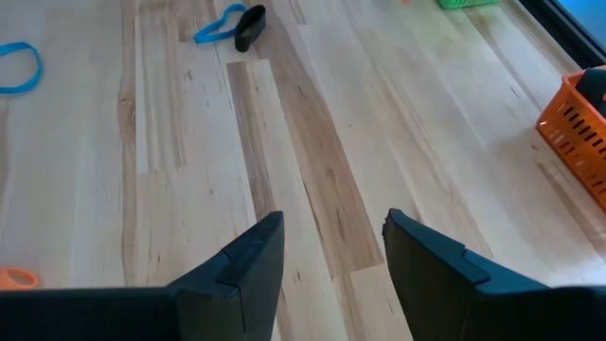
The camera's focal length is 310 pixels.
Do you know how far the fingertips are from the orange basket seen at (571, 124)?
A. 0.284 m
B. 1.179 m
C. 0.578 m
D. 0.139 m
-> A. 0.284 m
